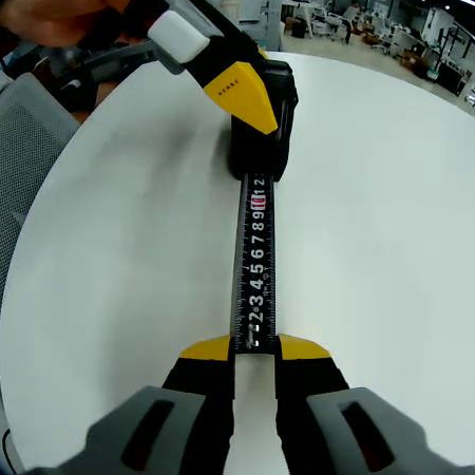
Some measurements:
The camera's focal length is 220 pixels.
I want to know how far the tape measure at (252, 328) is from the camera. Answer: 11.0 centimetres.
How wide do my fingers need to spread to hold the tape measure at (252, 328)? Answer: 2.3 centimetres.
